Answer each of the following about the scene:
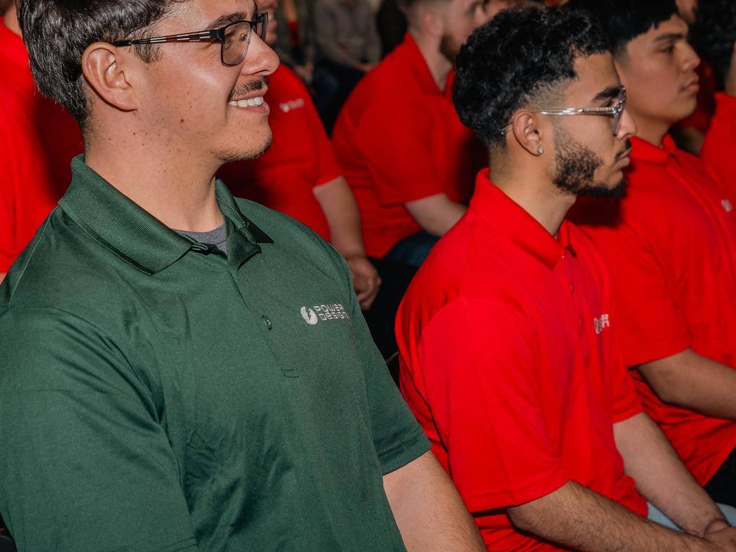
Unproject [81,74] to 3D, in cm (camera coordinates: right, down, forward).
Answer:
(-29, -20, 142)

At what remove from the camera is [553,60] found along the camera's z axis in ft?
6.86

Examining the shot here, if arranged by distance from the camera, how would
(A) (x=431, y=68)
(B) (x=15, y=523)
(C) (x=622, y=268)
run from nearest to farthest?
(B) (x=15, y=523)
(C) (x=622, y=268)
(A) (x=431, y=68)

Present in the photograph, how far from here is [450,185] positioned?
161 inches

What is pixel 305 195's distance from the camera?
346 cm

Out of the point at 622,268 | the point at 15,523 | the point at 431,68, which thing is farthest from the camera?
the point at 431,68

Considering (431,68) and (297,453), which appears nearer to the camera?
(297,453)

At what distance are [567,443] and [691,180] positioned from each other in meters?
0.90

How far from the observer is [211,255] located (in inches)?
55.2

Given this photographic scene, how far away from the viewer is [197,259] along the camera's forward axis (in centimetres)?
138

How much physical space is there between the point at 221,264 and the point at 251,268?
51mm

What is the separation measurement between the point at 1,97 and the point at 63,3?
1216 mm

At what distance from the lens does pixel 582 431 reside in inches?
77.1

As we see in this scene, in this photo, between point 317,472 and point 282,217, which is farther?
point 282,217

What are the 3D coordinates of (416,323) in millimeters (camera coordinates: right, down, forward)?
(71, 69, 1965)

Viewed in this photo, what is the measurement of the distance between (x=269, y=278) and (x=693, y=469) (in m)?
1.23

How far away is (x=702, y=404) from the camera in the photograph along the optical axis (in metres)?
2.34

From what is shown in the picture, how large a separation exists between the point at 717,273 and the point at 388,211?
1688 millimetres

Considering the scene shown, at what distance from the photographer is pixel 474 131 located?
2158 millimetres

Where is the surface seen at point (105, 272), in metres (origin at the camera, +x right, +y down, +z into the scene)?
(-0.25, 0.00, 1.32)

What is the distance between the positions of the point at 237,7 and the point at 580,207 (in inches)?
45.8

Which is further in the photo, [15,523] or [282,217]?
[282,217]

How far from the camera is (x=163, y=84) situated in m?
1.41
